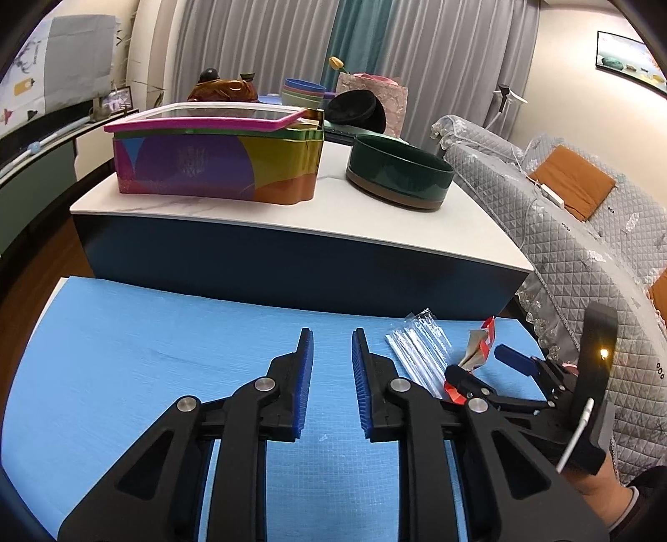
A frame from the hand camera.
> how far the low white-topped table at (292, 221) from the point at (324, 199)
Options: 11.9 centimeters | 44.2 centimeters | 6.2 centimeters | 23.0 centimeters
6.2 centimeters
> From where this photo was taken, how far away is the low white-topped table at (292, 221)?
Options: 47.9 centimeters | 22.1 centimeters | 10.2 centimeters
22.1 centimeters
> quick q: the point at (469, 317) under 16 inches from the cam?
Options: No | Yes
Yes
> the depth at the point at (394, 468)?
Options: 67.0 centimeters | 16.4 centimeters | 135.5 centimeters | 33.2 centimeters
16.4 centimeters
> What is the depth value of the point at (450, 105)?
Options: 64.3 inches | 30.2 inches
64.3 inches
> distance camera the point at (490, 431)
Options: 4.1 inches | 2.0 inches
2.0 inches
